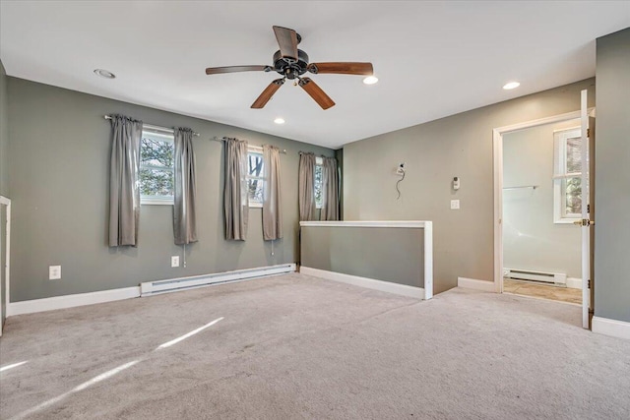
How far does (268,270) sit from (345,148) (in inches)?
112

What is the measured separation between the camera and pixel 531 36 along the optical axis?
235 centimetres

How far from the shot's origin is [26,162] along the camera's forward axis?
3.06 m

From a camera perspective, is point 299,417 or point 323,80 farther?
point 323,80

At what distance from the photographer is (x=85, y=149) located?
11.1 feet

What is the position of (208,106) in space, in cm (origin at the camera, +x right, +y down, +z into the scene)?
(-141, -136, 382)

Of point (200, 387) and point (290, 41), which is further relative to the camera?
point (290, 41)

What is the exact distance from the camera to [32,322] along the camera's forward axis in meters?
2.71

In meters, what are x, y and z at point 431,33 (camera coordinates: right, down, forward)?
(0.93, -1.41, 2.31)

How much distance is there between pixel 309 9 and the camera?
2.03m

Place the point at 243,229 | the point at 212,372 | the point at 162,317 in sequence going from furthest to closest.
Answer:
the point at 243,229 → the point at 162,317 → the point at 212,372

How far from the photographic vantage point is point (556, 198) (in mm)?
4395

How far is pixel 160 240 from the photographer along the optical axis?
3.88 metres

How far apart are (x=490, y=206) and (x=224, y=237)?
377 centimetres

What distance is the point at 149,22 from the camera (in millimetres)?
2160

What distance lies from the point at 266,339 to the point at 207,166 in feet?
9.62

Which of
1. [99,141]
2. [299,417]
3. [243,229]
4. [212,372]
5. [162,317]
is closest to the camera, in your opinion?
[299,417]

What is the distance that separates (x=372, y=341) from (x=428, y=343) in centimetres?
42

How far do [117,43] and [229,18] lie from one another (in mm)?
1078

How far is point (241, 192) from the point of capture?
15.1ft

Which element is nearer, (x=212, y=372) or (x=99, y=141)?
(x=212, y=372)

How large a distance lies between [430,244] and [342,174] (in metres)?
3.06

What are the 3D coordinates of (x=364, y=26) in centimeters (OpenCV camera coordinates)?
(38, -141, 222)
